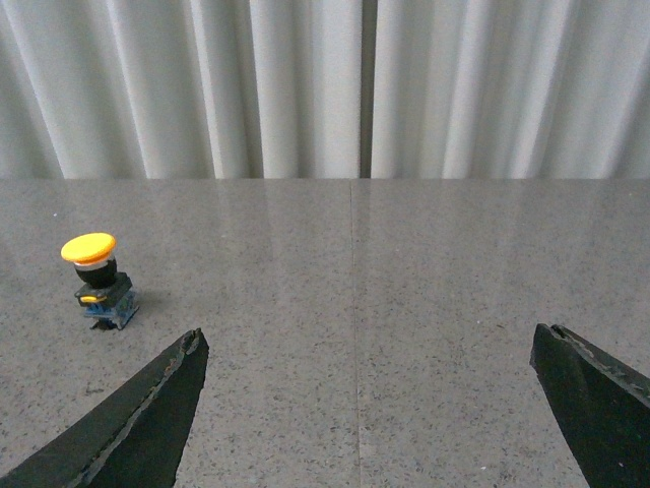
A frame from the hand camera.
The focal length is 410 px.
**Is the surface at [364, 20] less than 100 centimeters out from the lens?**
yes

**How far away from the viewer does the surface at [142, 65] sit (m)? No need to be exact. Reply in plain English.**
The estimated depth of the surface at [142, 65] from the camera is 0.59 meters.

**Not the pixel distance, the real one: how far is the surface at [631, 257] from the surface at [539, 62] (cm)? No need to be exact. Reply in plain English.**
The distance from the surface at [631, 257] to the surface at [539, 62] is 32 centimeters.

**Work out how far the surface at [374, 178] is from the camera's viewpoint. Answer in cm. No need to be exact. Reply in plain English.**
From the viewpoint of this photo, the surface at [374, 178] is 65 centimeters away.

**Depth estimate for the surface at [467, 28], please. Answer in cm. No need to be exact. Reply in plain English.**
Measured from the camera, the surface at [467, 28] is 57 centimeters away.

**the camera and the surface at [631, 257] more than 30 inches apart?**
no

